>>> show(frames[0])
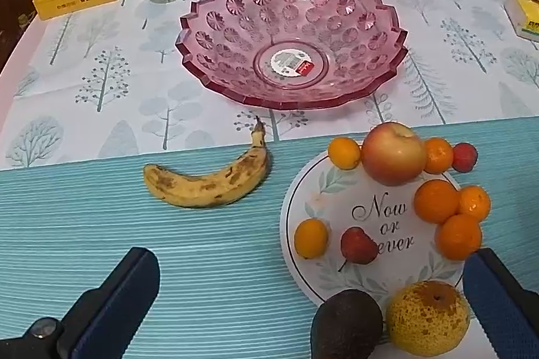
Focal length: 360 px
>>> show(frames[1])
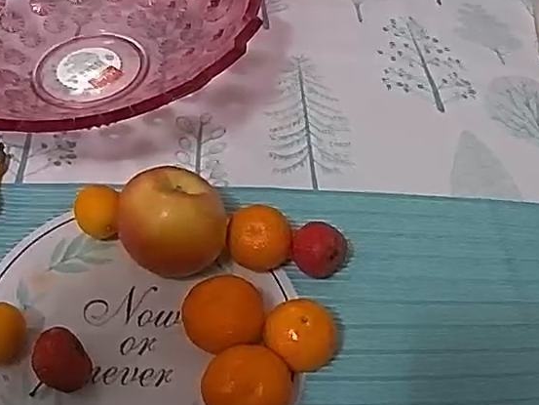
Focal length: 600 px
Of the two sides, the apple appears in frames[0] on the right.
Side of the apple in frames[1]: left.
